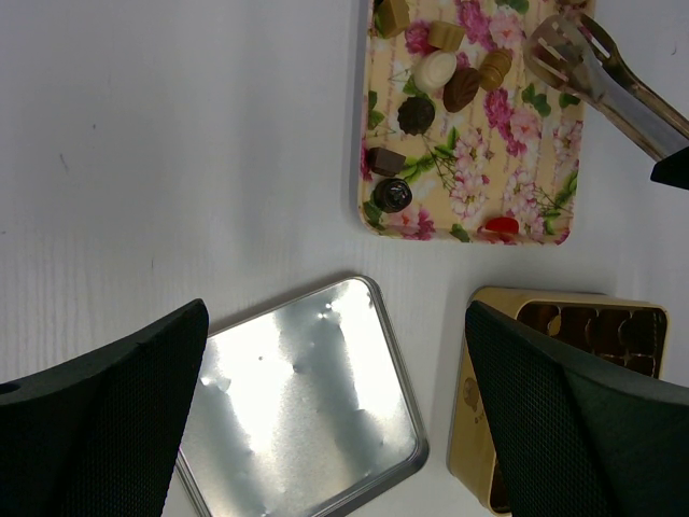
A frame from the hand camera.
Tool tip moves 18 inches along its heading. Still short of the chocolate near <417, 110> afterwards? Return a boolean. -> false
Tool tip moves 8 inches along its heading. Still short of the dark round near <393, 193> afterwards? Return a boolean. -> false
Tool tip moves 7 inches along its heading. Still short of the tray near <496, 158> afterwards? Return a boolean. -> true
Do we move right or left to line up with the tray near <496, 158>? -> right
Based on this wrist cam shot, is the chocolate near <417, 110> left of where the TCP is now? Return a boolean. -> false
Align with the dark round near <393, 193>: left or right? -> right
